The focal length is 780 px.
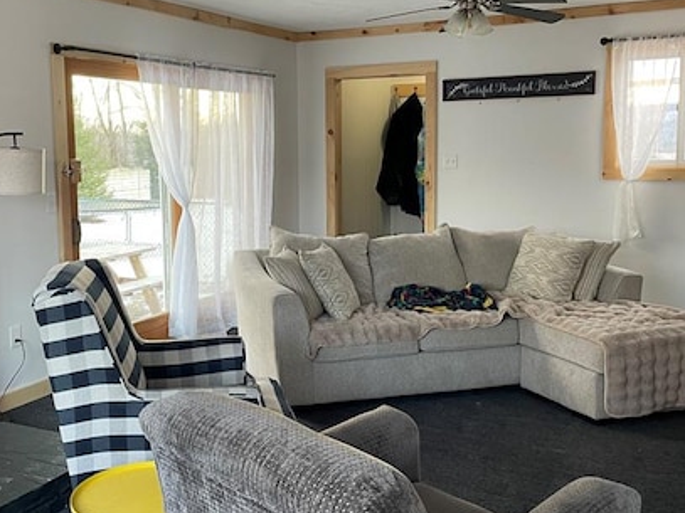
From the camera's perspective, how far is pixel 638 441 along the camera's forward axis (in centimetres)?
373

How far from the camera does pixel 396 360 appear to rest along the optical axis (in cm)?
419

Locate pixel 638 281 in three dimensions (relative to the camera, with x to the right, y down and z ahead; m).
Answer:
(1.68, 0.14, 4.66)

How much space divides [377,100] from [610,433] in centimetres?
433

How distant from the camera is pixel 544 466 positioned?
3441 mm

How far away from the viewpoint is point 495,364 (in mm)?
4365

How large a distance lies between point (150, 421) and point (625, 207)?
4.64m

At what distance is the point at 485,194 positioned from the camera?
6083 mm

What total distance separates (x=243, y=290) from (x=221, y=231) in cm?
136

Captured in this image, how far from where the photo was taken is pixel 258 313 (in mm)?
4054

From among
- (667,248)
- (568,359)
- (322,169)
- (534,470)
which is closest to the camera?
(534,470)

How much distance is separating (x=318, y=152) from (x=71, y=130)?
272 centimetres

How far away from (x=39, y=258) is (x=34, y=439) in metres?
1.16

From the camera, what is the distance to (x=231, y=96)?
18.3ft

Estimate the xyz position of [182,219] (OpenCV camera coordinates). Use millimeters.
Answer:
(-1068, -247, 5159)

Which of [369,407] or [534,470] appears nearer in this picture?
[534,470]

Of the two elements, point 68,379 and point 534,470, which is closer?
point 68,379

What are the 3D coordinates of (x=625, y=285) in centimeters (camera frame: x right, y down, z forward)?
(160, 16, 463)

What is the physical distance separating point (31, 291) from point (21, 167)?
2.86 ft

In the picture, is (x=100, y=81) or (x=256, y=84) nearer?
(x=100, y=81)

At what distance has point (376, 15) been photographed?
18.6 ft

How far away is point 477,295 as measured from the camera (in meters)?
4.60

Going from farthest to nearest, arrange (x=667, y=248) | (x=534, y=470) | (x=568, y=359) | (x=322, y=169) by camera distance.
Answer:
(x=322, y=169)
(x=667, y=248)
(x=568, y=359)
(x=534, y=470)
